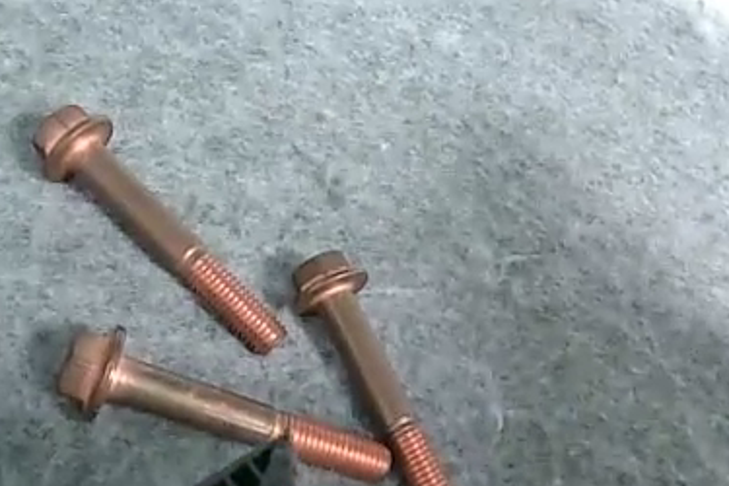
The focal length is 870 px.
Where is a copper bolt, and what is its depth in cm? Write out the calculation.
Position in the image: (72, 137)
Endpoints: (49, 115), (249, 348)
Size in pixels = √((249 - 49)² + (348 - 115)²) = 307 px
True size ≈ 7.1 cm
Depth = focal length · true size / size in pixels = 870 · 7.1 / 307 = 20.1 cm
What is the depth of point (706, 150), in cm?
34.4
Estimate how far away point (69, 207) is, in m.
0.210
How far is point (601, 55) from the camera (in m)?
0.348
